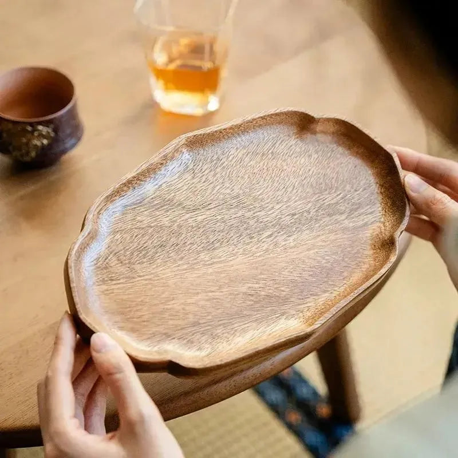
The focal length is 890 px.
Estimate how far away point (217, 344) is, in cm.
61.2
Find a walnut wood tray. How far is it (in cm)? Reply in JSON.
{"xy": [237, 241], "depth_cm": 67.3}
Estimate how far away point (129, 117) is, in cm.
81.0
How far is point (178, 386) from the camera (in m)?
0.636
